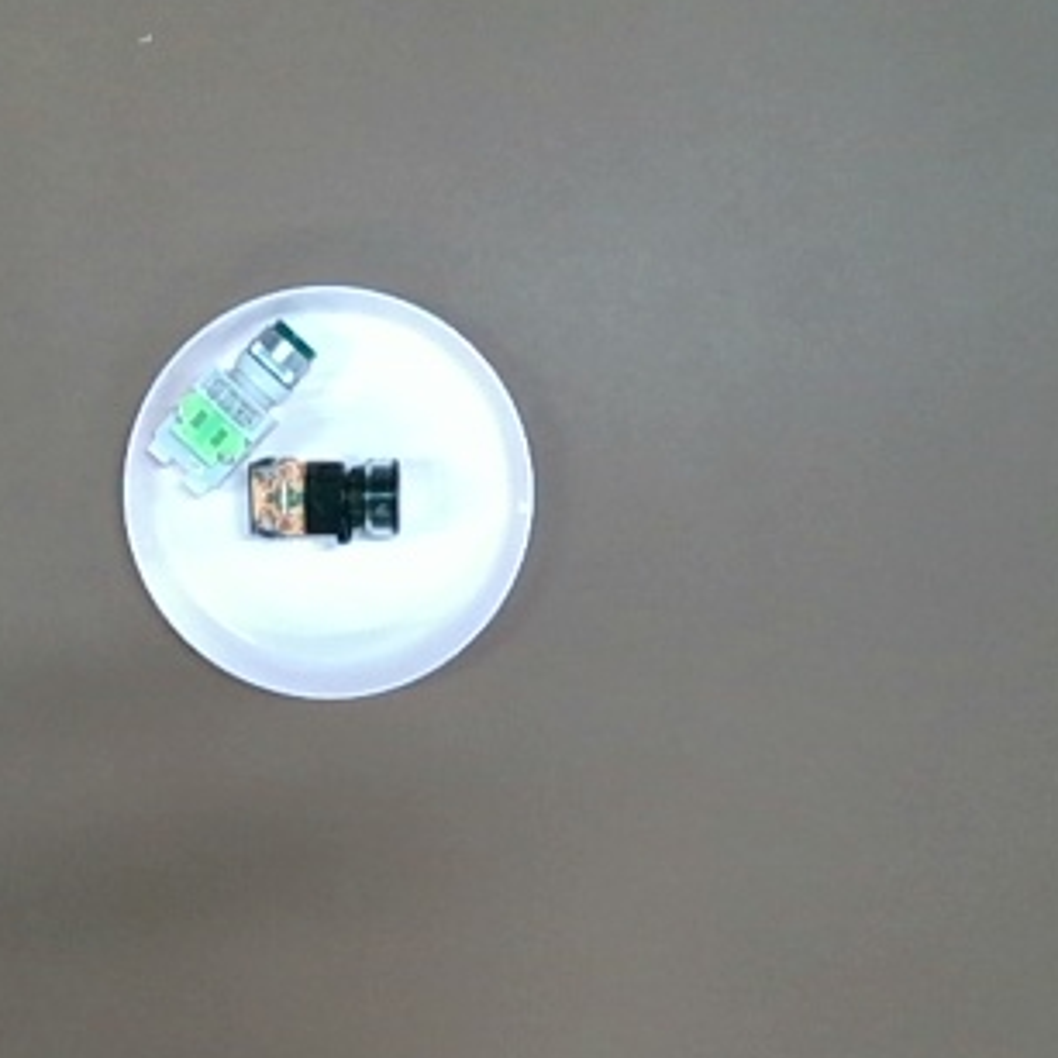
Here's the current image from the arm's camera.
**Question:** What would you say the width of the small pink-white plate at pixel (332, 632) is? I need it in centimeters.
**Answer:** 18.5

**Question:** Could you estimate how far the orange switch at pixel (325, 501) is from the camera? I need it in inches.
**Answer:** 23.3

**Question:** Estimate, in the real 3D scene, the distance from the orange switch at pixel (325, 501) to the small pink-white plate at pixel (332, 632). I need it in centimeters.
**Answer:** 6.6

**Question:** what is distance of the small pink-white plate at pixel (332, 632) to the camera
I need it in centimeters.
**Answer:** 62.5

